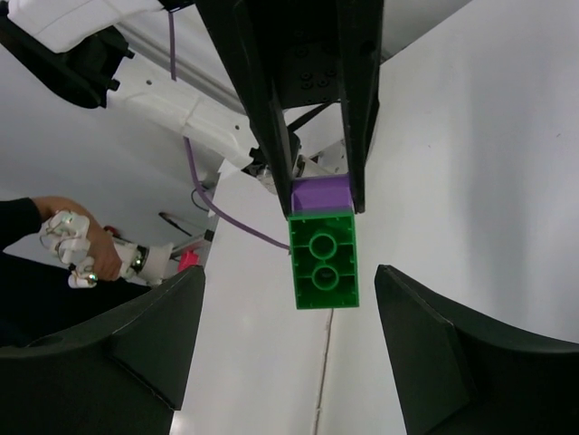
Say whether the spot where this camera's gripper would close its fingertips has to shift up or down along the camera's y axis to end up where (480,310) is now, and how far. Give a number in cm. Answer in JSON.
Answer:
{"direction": "down", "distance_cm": 6.2}

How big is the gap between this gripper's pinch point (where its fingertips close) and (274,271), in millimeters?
505

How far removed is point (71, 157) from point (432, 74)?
148.1 cm

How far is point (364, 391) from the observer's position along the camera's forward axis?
0.403 m

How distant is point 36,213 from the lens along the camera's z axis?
1.053 metres

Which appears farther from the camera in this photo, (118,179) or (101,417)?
(118,179)

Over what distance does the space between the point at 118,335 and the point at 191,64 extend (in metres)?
0.880

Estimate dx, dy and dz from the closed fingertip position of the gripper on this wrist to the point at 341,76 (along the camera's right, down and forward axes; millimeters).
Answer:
(25, -92, 24)

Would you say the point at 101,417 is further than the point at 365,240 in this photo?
No

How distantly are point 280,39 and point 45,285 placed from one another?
111.4 cm

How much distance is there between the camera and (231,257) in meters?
0.823

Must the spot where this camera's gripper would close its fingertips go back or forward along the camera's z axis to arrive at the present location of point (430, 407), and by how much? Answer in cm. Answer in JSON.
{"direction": "back", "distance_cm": 5.6}

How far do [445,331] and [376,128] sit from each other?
0.535m

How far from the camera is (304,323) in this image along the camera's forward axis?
52.5 centimetres

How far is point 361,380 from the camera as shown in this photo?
412 mm

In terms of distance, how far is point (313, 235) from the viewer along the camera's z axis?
173 millimetres

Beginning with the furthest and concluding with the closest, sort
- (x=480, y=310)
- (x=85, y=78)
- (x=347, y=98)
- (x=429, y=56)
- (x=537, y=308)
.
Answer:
(x=429, y=56), (x=85, y=78), (x=480, y=310), (x=537, y=308), (x=347, y=98)

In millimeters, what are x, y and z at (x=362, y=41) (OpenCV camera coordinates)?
(30, -82, 160)

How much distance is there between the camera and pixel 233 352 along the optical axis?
0.653 m

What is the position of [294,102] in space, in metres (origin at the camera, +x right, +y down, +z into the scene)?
(-0.001, -0.076, 0.228)

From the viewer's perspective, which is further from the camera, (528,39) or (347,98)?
(528,39)

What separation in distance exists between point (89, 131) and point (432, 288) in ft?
4.467

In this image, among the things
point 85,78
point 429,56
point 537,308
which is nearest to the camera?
point 537,308

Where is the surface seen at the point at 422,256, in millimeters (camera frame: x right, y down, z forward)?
(147, 40, 411)

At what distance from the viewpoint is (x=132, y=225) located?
2.049m

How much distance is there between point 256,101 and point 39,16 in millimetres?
297

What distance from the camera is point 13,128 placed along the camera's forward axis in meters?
1.327
